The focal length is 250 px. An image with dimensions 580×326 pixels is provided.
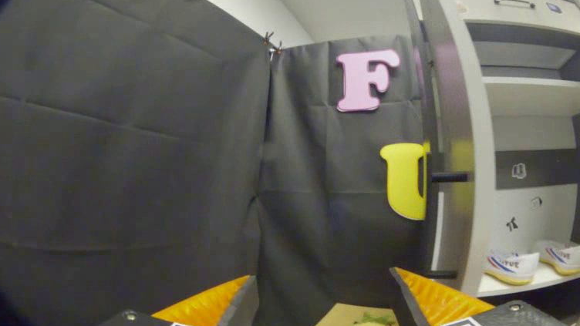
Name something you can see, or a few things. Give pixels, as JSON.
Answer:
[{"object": "pale grey cabinet", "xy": [541, 96]}]

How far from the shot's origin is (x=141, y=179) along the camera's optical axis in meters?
0.644

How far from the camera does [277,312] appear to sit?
3.360 ft

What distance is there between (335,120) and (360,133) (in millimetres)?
134

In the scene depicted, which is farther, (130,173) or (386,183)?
(386,183)

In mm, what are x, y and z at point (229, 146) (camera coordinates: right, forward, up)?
(-242, 959, 75)

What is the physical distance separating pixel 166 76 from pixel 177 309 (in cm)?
80.7

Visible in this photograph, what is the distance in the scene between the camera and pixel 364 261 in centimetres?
92.6

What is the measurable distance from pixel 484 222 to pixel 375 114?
949mm

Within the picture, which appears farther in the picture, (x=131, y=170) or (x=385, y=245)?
(x=385, y=245)

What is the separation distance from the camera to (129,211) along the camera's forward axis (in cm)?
60.0

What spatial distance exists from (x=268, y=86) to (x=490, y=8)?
1.044 meters

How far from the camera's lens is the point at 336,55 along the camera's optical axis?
1.120 m

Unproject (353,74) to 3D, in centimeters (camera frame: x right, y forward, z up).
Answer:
(29.5, 107.8, 48.1)

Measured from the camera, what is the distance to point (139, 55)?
1.969 ft

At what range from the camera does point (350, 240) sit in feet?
3.138

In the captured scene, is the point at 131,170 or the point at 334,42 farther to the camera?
the point at 334,42

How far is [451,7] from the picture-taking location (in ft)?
0.509
